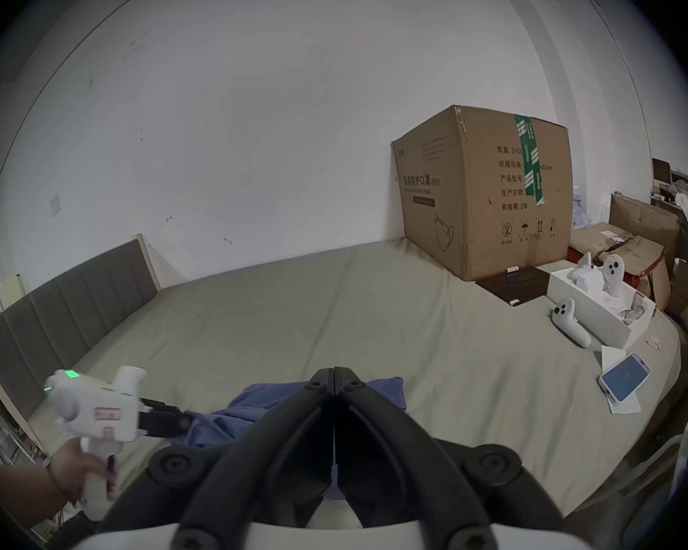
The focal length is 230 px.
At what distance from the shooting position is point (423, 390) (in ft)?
1.025

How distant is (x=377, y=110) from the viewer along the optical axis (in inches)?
37.34

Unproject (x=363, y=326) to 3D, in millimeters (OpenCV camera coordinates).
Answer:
(44, 115, 501)

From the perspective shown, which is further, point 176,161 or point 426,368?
point 176,161

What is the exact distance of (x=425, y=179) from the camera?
767mm

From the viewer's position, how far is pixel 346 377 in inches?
3.80

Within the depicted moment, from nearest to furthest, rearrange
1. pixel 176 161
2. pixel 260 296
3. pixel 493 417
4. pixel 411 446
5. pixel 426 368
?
pixel 411 446, pixel 493 417, pixel 426 368, pixel 260 296, pixel 176 161

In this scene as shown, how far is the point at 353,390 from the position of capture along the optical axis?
0.278 feet

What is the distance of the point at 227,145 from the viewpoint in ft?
3.079

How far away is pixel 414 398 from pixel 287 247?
39.60 inches

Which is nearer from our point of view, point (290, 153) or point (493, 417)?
point (493, 417)

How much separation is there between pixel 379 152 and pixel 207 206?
3.070 ft

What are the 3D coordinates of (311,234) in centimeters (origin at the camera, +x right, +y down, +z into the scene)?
(-16.5, -20.6, 115.4)

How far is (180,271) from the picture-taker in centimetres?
114.5

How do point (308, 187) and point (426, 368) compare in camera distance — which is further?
point (308, 187)

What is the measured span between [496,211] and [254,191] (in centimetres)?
104.2

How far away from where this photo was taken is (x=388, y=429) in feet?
0.201

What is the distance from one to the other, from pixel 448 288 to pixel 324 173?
2.631ft

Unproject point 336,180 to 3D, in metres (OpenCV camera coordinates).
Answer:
(-0.035, -0.468, 1.067)

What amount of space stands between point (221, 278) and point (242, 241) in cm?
22.5

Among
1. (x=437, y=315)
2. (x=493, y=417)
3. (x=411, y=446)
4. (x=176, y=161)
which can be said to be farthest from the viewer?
(x=176, y=161)

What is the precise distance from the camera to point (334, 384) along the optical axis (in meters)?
0.094

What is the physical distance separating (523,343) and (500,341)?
0.162 feet
